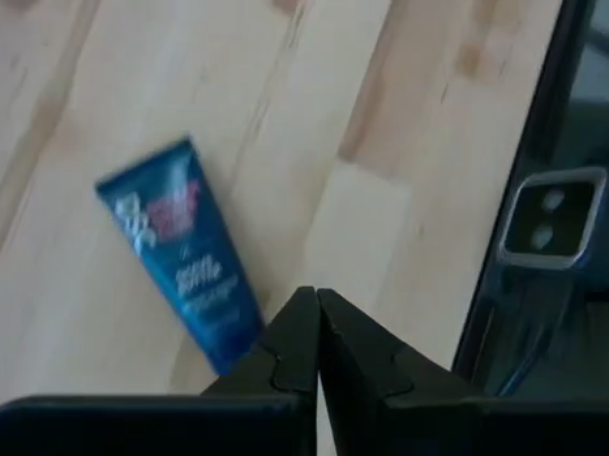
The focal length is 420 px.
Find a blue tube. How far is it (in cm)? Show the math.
Pixel: (184, 254)
Opposite edges: (154, 282), (231, 242)
Apparent span = √((231 - 154)² + (282 - 242)²) = 87 px
True span ≈ 3.4 cm
Depth = focal length × true span / apparent span = 420 × 3.4 / 87 = 16.4 cm
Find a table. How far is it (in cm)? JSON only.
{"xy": [12, 155], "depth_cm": 17.0}
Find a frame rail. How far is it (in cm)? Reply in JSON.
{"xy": [532, 120], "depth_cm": 22.8}
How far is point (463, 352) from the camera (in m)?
0.213
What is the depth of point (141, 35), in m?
0.183
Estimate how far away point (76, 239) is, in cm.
17.5
